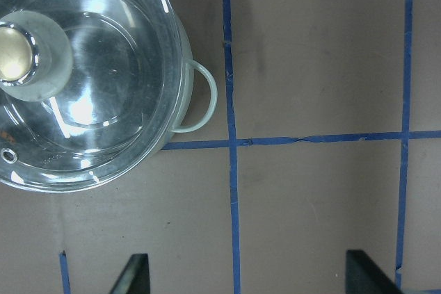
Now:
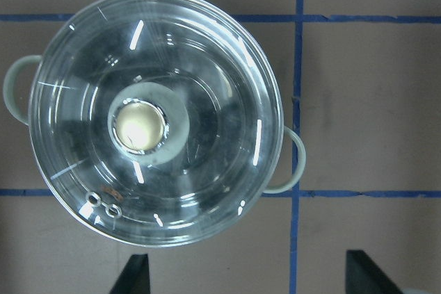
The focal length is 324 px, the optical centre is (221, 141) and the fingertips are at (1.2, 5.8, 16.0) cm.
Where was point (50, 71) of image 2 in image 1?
out of view
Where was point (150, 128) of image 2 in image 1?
[18, 56]
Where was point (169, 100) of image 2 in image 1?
[47, 28]
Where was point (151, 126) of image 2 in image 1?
[19, 54]
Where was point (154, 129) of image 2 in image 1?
[23, 58]
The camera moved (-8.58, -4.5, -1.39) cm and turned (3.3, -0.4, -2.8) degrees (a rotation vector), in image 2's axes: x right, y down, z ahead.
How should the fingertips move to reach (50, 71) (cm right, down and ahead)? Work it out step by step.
Match in image 1: out of view, so can't triangulate
Depth ≈ 30.9 cm
Right of the camera = (x − centre x) × depth ÷ focal length = (50 − 221) × 30.9 ÷ 324 = -16.3 cm
Down from the camera = (y − centre y) × depth ÷ focal length = (71 − 141) × 30.9 ÷ 324 = -6.7 cm
Offset = (right, down, depth) − fingertips = (-16.3, -6.7, 30.9) − (1.2, 5.8, 16.0) = (-17.5, -12.5, 14.9) cm
Between the fingers? no
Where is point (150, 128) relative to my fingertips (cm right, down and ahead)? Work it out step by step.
Match in image 1: (18, 56)
Lens distortion: small
With the camera's turn undone = (18, 56) rotated by (-3.3, 0.4, 2.8) degrees = (28, 66)
Shift in x = 28 − 150 = -122 px
Pixels from centre = 28 − 221 = -193 px
Depth = (focal length × move right − pixels from centre × move ahead) ÷ shift = (324 × (-8.58) − (-193) × (-1.39)) ÷ (-122) = (-2779.92 − 268.27) ÷ (-122) = -3048.19 ÷ (-122) = 25.0 cm
Right of the camera = (x − centre x) × depth ÷ focal length = (150 − 221) × 25.0 ÷ 324 = -5.5 cm
Down from the camera = (y − centre y) × depth ÷ focal length = (128 − 141) × 25.0 ÷ 324 = -1.0 cm
Offset = (right, down, depth) − fingertips = (-5.5, -1.0, 25.0) − (1.2, 5.8, 16.0) = (-6.7, -6.8, 9.0) cm
Between the fingers? no
